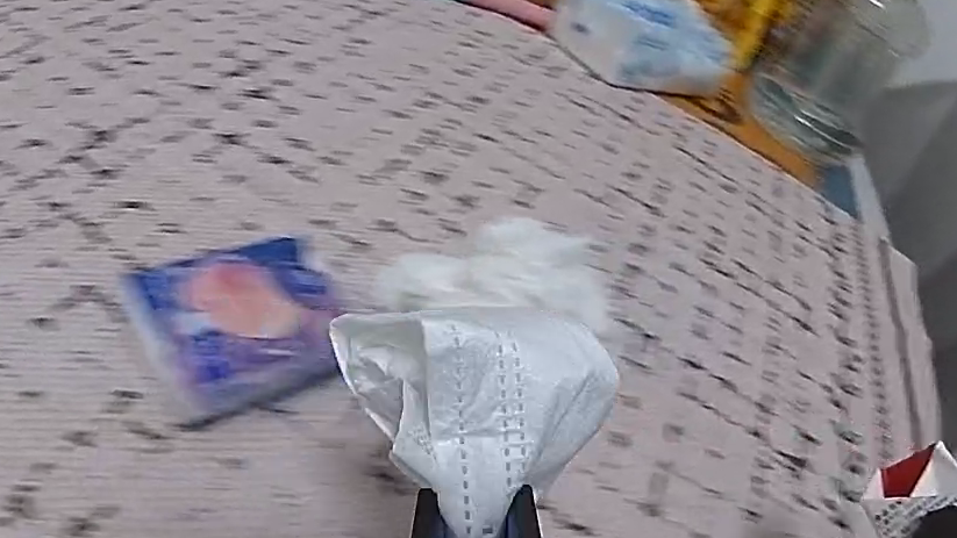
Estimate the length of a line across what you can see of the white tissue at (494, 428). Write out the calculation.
Physical span ≈ 4.5 cm
Edges: (402, 470), (617, 374)
Span in the image = √((617 - 402)² + (470 - 374)²) = 235 px
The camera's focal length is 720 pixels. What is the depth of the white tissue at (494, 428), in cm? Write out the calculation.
Distance = focal length × physical span / span in the image = 720 × 4.5 / 235 = 13.8 cm
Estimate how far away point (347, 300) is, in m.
0.258
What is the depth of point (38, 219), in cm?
23.1
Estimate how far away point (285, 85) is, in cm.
35.1
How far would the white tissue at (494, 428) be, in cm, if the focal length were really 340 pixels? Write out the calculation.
Distance = focal length × physical span / span in the image = 340 × 4.5 / 235 = 6.5 cm
